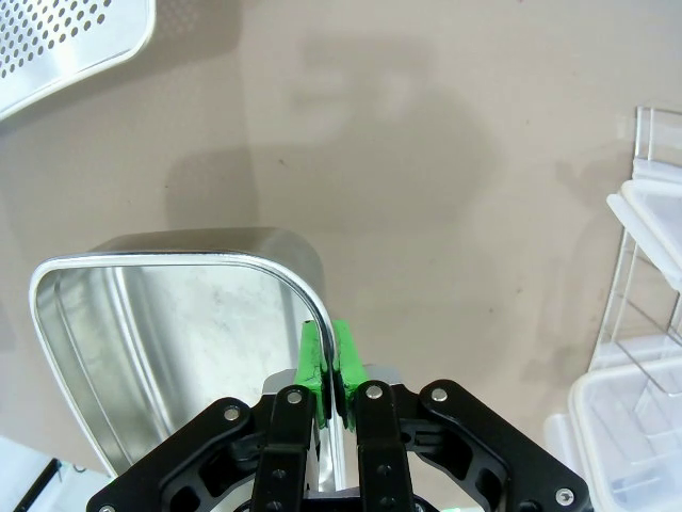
estimated depth of the surface at (214, 58) (cm) = 21.7
the surface at (304, 235) distance from the surface at (376, 166) (cm) = 6.5
depth of the surface at (304, 235) (cm) = 25.5
the surface at (604, 290) depth value (cm) = 26.0
